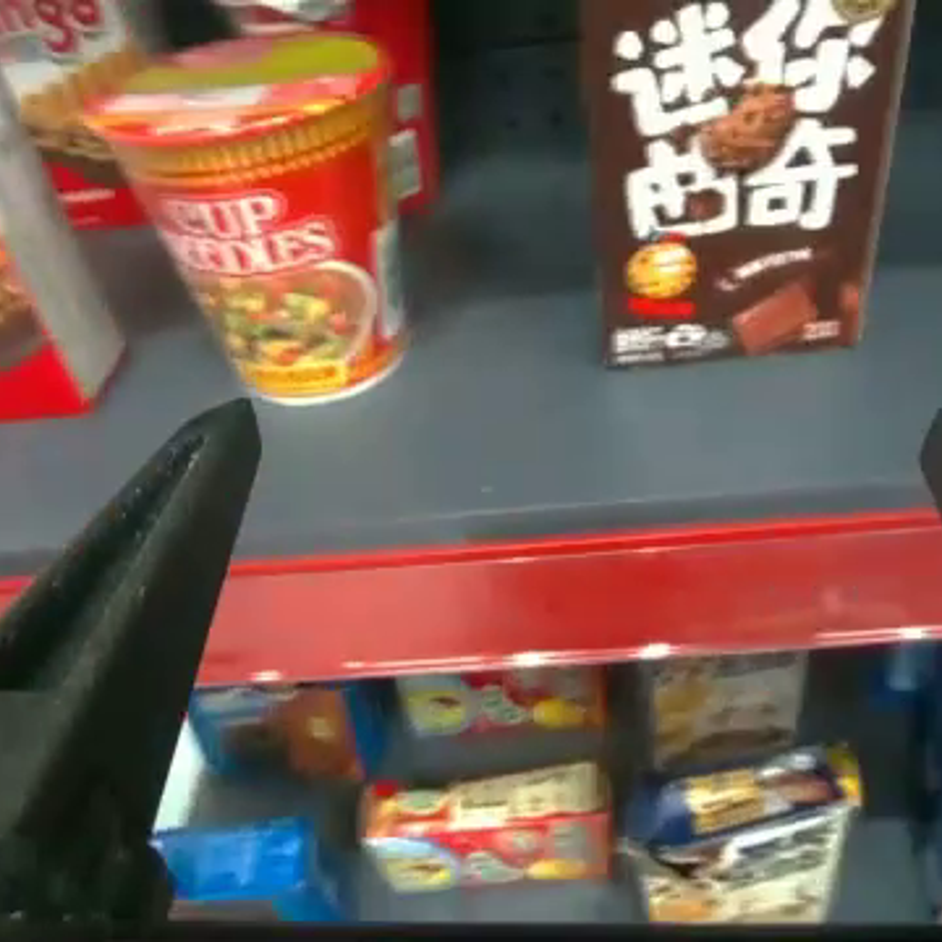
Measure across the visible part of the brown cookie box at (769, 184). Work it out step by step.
Physical size ≈ 9.2 cm
Endpoints: (595, 184), (885, 184)
Apparent size = 885 - 595 = 290 px
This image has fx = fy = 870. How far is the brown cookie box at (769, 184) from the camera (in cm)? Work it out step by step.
Depth = focal length · physical size / apparent size = 870 · 9.2 / 290 = 27.6 cm
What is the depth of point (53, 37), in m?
0.391
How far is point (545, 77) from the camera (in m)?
0.451
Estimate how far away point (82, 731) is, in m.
0.074
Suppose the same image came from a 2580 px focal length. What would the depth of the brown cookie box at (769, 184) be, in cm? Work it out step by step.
Depth = focal length · physical size / apparent size = 2580 · 9.2 / 290 = 81.8 cm
